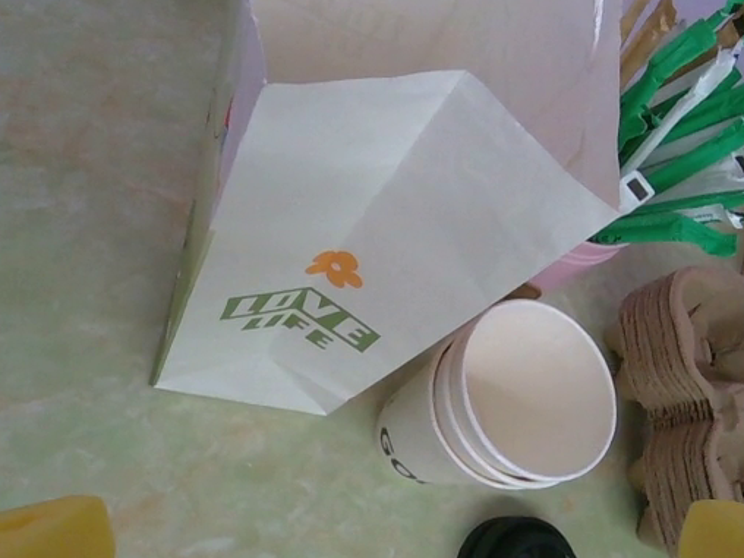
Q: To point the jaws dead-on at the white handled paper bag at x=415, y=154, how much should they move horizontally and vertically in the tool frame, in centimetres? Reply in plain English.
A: Aiming the tool tip at the white handled paper bag at x=415, y=154 without moving forward requires 0.5 cm to the right and 3.0 cm up.
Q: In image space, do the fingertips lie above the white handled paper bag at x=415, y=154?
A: No.
